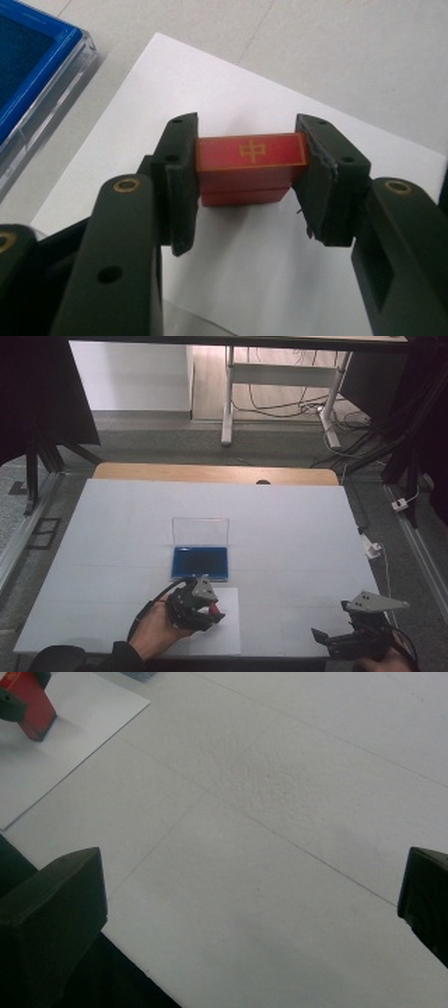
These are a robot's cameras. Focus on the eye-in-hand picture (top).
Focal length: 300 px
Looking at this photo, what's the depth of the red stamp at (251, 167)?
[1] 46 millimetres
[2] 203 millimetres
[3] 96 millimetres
[3]
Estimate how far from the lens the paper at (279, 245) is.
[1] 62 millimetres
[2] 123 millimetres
[2]
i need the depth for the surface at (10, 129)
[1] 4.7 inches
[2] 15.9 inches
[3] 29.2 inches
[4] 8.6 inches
[1]
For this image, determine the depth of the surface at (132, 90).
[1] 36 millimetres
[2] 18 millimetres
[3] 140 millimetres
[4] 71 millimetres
[3]
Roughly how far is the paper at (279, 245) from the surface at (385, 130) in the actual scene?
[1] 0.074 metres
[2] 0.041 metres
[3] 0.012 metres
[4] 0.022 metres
[1]
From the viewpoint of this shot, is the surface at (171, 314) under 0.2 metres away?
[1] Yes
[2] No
[1]
